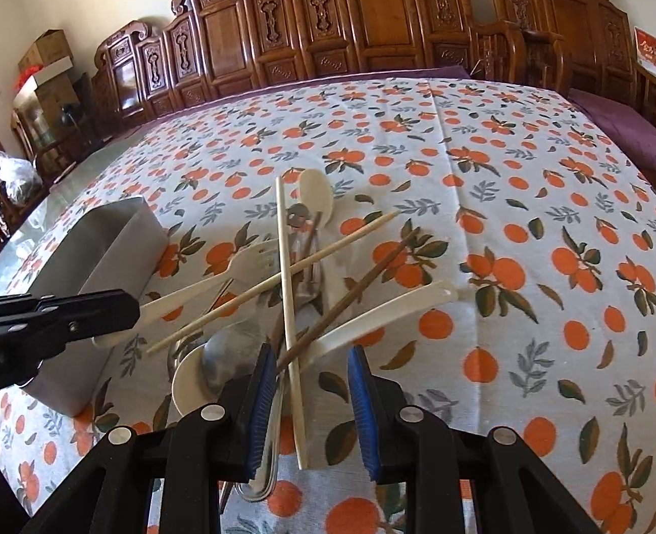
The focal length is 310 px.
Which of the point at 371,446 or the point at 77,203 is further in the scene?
the point at 77,203

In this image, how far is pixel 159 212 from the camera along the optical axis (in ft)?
1.101

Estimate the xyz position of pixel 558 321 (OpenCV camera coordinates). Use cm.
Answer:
(14.6, 3.2, 15.4)

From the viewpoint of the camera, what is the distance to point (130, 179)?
1.514 ft

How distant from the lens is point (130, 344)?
8.00 inches

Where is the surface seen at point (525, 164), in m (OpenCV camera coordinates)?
(0.212, -0.110, 0.271)

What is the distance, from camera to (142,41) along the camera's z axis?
1.121 meters

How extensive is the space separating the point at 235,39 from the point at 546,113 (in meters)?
1.298

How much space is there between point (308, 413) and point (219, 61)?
1522 mm

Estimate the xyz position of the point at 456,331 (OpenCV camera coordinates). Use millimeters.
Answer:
(75, 37, 168)

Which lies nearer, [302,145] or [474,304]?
[474,304]

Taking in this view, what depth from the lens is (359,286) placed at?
0.201 m

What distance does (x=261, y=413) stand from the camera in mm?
82

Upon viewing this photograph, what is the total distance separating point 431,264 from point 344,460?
0.447 feet

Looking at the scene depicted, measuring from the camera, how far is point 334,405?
15.2cm

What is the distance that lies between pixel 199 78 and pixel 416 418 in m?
1.627

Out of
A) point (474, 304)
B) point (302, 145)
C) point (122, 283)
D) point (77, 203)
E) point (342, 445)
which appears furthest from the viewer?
point (77, 203)

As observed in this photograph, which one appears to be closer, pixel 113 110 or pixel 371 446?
pixel 371 446

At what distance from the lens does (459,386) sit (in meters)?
0.146

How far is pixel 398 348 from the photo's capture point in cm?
16.8

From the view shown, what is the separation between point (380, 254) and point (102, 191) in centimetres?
54.4

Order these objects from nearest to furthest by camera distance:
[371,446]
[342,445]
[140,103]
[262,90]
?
1. [371,446]
2. [342,445]
3. [262,90]
4. [140,103]

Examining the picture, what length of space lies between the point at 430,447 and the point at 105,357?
9.44 inches
